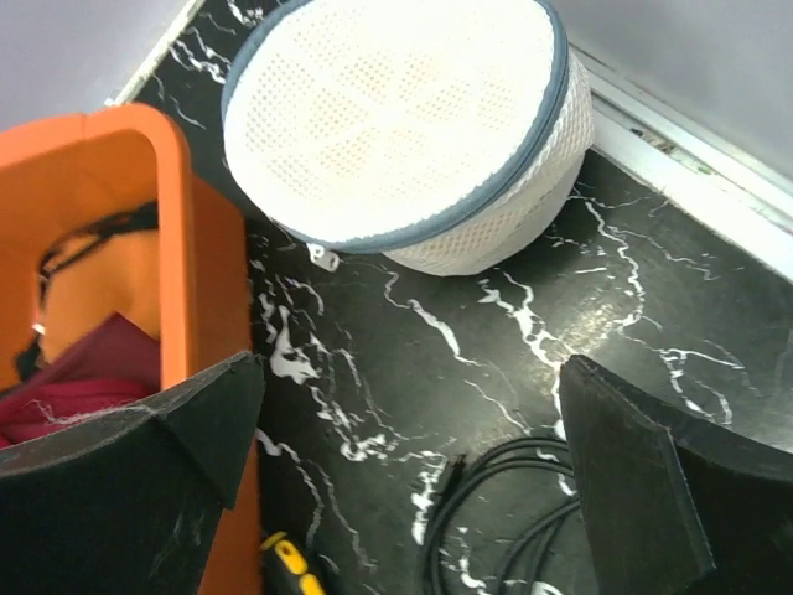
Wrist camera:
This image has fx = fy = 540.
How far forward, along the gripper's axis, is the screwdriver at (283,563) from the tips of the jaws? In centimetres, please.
Around 0.7 cm forward.

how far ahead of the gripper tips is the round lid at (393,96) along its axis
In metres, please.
0.144 m more.

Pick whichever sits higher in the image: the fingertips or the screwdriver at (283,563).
The fingertips are higher in the image.

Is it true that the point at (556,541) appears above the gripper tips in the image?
No.

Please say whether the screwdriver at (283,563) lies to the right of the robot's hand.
no

